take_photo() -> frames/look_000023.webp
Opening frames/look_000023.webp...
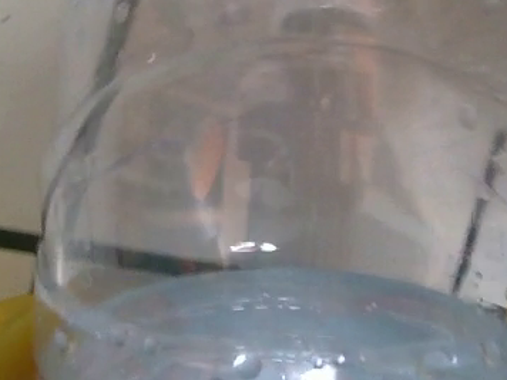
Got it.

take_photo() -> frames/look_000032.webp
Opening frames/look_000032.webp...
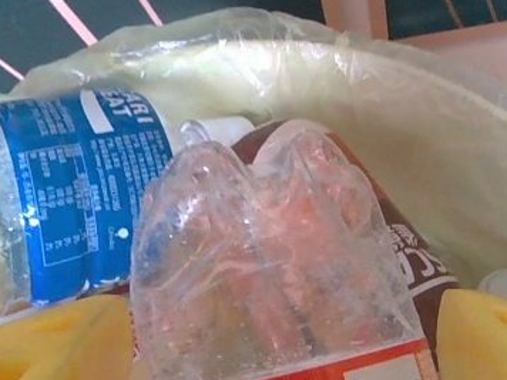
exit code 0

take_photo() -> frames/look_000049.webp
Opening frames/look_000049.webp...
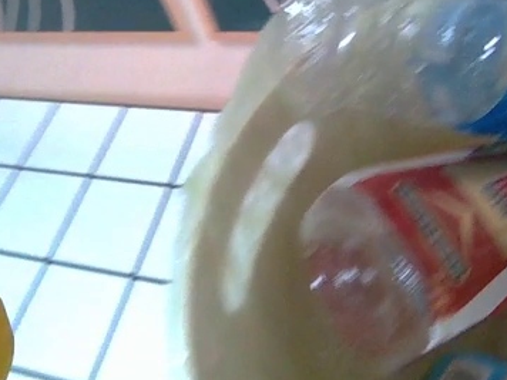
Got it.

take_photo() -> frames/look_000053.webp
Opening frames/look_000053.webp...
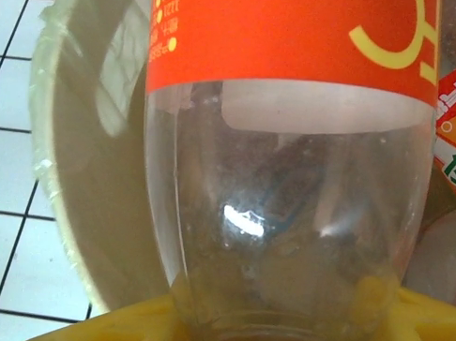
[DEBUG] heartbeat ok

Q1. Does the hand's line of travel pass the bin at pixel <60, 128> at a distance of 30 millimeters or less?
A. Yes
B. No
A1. B

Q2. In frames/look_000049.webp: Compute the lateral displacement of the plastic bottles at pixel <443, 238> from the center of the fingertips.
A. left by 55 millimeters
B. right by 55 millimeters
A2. B

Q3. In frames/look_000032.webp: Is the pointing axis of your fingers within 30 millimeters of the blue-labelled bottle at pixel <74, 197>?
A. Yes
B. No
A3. B

